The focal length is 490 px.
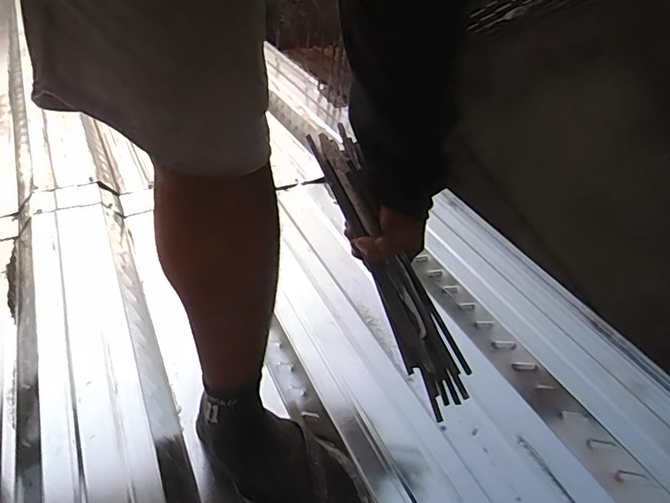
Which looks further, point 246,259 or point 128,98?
point 246,259

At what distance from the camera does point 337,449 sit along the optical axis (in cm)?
61.1

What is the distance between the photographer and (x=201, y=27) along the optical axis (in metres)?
0.322

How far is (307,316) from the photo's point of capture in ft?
2.501

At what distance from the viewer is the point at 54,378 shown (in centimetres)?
62.6

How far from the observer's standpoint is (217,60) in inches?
12.96

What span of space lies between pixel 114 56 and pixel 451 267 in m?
0.681

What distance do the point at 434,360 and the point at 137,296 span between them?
514 millimetres

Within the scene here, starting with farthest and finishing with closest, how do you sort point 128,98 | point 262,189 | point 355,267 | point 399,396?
point 355,267 > point 399,396 > point 262,189 > point 128,98

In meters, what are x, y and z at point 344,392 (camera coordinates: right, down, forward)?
(0.012, 0.190, 0.664)

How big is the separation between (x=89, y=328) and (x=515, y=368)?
636 millimetres

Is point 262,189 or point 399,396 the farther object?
point 399,396

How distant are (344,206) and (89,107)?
0.296 metres

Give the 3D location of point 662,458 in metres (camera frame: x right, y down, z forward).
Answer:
(0.407, 0.258, 0.641)

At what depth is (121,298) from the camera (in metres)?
0.753

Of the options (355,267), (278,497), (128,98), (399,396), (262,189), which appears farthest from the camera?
(355,267)

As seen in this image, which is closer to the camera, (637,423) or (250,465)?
(250,465)

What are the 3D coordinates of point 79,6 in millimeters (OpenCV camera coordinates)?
(-185, -177, 343)

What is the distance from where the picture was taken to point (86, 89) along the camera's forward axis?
0.382 meters

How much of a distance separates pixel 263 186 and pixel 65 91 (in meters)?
0.182

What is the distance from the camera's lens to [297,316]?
2.494ft

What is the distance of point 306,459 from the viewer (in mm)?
581

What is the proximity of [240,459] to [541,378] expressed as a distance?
1.467ft
